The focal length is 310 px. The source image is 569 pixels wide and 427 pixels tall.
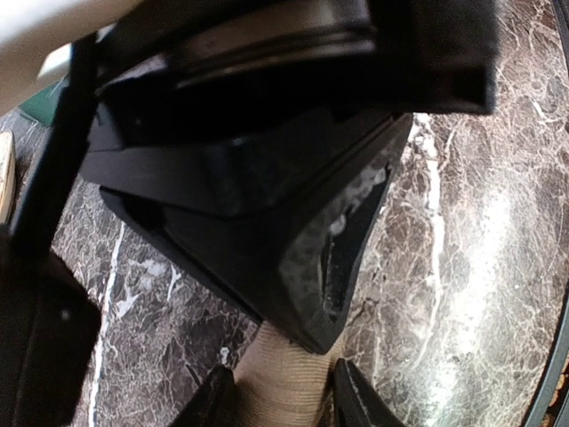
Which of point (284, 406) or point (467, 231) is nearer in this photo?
point (284, 406)

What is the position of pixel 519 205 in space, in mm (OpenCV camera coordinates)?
(112, -5, 110)

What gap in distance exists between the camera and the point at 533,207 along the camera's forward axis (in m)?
0.11

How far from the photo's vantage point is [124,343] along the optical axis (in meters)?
0.14

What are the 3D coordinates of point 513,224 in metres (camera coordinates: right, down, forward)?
(0.106, 0.004, 0.109)

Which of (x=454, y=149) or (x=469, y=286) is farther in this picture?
(x=454, y=149)

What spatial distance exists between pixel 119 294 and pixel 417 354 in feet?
0.51

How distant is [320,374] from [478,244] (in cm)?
8.6

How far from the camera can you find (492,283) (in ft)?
0.34

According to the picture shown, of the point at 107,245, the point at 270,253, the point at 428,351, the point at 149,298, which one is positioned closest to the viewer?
the point at 270,253

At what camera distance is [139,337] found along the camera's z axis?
0.467ft

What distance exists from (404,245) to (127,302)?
145mm

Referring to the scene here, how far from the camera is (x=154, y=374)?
0.437 ft

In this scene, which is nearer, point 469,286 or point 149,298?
point 469,286

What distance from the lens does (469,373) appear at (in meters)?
0.10

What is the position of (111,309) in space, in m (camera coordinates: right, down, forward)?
(-0.096, 0.054, 0.153)

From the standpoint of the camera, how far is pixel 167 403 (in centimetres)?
12.6

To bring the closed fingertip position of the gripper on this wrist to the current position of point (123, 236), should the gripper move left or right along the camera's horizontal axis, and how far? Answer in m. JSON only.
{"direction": "left", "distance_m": 0.095}

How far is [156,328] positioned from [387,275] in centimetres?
11.5

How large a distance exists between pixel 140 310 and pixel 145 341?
0.02 m

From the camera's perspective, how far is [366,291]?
12.0 cm

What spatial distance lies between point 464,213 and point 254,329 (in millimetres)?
106

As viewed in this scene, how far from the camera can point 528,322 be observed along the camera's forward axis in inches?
3.68

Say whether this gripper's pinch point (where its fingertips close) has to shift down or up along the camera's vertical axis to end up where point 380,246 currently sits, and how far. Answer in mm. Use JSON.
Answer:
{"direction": "up", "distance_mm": 40}

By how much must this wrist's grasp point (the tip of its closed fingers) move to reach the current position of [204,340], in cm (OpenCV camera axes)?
(-3.7, 0.5, 4.0)

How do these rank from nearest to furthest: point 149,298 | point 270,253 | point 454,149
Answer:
point 270,253 → point 454,149 → point 149,298

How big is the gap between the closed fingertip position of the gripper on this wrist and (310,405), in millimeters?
13
